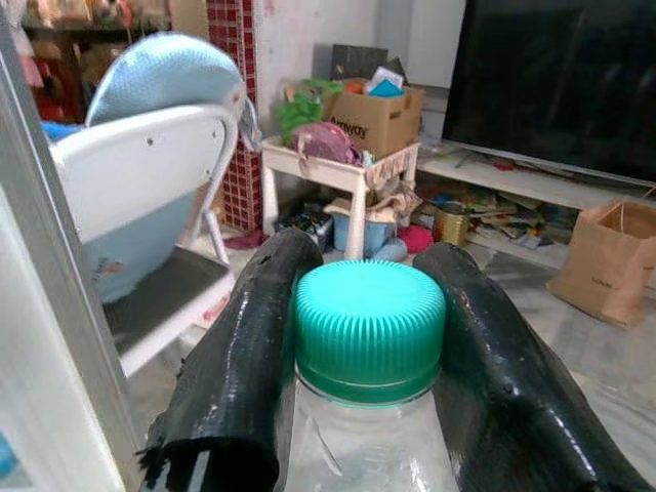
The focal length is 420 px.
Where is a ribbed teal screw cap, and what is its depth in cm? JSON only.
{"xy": [370, 317], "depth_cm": 6.9}
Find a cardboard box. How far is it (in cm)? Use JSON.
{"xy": [391, 118], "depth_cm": 146.8}
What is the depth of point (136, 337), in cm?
68.3
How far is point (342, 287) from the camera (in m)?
0.08
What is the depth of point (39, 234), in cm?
39.4
